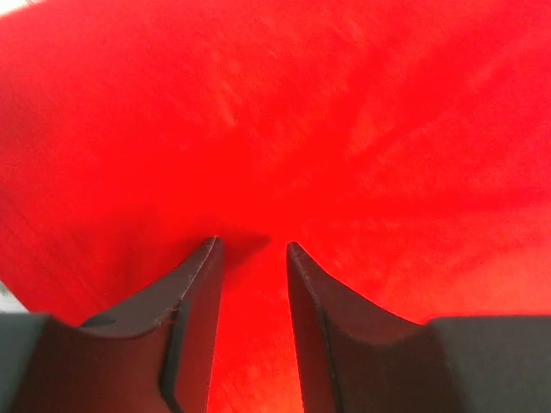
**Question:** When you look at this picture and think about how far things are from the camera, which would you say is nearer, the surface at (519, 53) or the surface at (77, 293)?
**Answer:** the surface at (77, 293)

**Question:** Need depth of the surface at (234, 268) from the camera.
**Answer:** around 16.4 cm

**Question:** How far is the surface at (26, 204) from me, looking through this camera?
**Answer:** around 12.6 cm

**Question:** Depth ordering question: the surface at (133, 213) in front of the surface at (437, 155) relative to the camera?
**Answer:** yes

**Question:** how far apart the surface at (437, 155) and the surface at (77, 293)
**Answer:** around 16.6 cm

